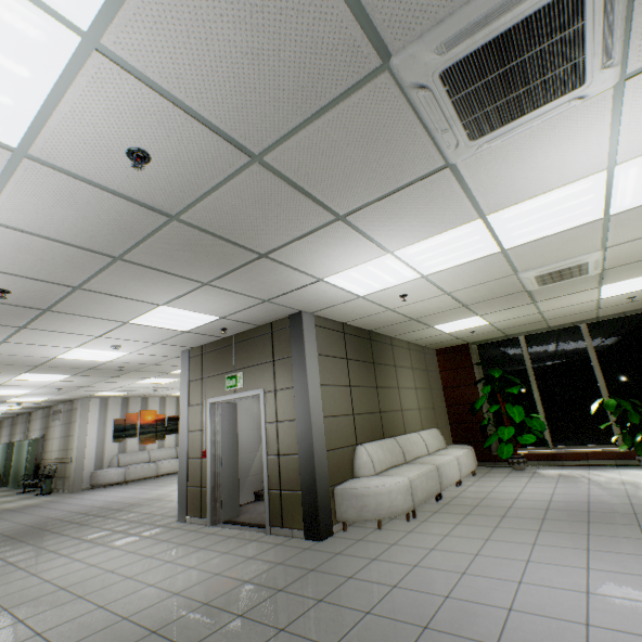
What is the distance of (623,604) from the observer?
2610 millimetres

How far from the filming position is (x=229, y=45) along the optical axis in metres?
1.64

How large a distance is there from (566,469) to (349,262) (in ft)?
24.4

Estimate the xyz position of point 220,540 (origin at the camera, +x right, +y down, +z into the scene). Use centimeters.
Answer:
(-149, 327, 524)

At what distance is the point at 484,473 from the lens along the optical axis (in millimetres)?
8170

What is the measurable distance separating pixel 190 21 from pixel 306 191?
1.34m

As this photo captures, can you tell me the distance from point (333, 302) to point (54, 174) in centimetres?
367

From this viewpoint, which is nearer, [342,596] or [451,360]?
[342,596]

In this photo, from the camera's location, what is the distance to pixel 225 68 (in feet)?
5.73

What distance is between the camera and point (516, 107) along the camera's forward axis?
2.05 m

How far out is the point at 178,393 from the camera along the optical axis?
1493cm

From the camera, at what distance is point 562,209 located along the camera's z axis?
10.9ft

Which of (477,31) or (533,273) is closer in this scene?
(477,31)

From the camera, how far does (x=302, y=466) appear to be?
511cm

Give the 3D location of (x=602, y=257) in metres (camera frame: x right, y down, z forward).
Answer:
(3.77, -0.85, 4.57)

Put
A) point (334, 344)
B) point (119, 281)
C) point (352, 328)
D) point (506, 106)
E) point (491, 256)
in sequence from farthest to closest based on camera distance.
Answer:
1. point (352, 328)
2. point (334, 344)
3. point (491, 256)
4. point (119, 281)
5. point (506, 106)

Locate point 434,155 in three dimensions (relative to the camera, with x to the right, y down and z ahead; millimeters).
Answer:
(816, -1187, 2463)

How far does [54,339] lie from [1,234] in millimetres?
3644

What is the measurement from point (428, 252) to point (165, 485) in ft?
39.6

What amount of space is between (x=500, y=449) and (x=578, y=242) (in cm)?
553

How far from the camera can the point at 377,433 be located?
663cm

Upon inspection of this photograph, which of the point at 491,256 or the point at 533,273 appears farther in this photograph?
the point at 533,273

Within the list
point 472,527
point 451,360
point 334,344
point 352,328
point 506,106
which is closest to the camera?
point 506,106
